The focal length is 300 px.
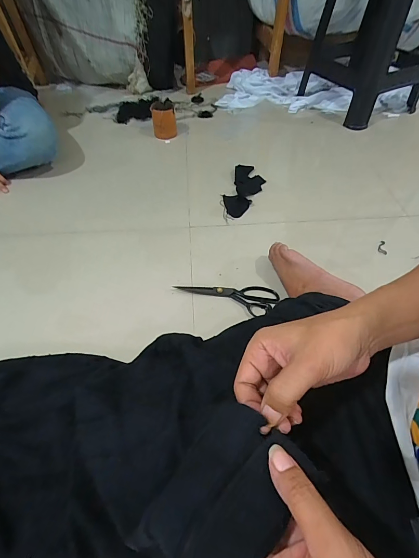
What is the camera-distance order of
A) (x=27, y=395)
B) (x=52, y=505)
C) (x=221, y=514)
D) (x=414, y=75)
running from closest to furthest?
(x=221, y=514), (x=52, y=505), (x=27, y=395), (x=414, y=75)

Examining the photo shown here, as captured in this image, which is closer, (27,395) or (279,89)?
(27,395)

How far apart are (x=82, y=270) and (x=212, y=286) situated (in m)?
0.298

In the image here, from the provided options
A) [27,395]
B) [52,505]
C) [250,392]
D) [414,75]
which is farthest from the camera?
[414,75]

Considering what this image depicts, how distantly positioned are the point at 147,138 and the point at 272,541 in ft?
3.623

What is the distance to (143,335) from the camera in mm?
616

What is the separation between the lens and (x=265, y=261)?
0.719 meters

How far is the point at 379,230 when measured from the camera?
0.782m

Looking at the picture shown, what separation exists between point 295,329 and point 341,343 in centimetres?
4.0

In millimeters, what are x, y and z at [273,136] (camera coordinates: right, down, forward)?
(252, -563, 1204)

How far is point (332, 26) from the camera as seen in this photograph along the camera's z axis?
1.186 metres

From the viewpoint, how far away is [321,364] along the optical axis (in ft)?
0.795

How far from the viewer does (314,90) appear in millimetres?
1291

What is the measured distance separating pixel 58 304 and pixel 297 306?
0.486m

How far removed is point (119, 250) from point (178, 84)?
91.5 cm

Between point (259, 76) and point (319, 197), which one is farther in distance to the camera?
point (319, 197)

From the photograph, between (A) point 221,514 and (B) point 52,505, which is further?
(B) point 52,505

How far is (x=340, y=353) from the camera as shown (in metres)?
0.250

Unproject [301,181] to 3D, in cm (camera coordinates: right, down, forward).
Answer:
(45.2, -48.0, 148.9)

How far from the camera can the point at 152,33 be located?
1095mm

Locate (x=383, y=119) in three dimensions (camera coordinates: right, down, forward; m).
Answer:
(0.678, -0.621, 1.185)

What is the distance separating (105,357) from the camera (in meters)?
0.575

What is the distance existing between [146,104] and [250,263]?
2.622ft
